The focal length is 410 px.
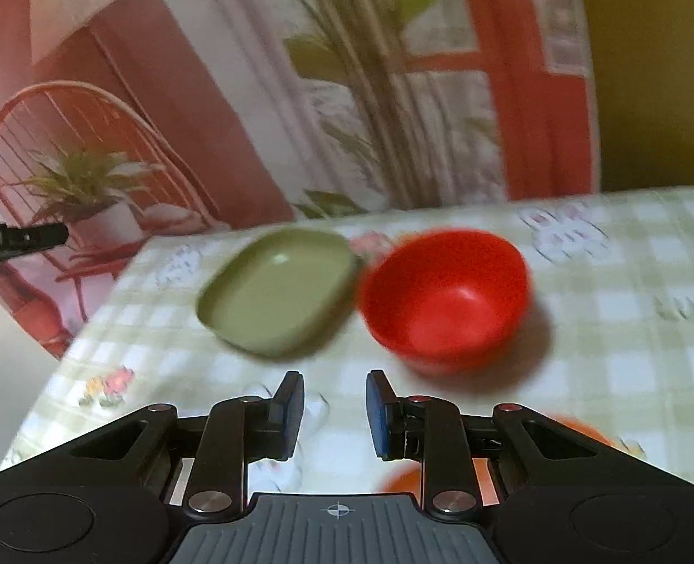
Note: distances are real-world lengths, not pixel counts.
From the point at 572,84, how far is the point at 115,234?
697 mm

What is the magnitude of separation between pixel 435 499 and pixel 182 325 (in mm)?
409

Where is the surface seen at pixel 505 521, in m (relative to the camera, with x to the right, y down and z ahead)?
(0.023, 0.035, 0.050)

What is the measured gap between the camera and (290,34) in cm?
35.9

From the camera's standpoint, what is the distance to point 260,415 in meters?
0.095

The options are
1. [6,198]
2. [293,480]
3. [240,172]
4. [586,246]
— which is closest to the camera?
[293,480]

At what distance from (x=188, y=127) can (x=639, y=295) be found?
50.9cm

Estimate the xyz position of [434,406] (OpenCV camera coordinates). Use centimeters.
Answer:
(2.1, 3.0, 9.5)

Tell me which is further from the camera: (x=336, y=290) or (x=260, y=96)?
(x=260, y=96)

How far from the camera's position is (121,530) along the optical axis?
0.044 metres

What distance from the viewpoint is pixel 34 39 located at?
1.128 ft

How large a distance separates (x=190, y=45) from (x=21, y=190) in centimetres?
43.8

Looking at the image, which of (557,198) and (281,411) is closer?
(281,411)

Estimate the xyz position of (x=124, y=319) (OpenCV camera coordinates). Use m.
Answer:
(-0.280, 0.048, 0.469)

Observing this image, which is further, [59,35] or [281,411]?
[59,35]

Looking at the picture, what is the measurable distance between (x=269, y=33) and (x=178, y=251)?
327 millimetres

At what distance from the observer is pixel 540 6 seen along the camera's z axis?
283mm

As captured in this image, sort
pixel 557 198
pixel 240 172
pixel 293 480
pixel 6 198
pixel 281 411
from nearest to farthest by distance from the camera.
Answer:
pixel 281 411
pixel 293 480
pixel 557 198
pixel 240 172
pixel 6 198

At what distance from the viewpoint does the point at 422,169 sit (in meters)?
0.461

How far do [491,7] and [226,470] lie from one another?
1.301ft

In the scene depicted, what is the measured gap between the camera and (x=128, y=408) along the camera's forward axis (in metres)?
0.352

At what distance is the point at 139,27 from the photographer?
35.1cm

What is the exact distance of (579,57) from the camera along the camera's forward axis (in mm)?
305
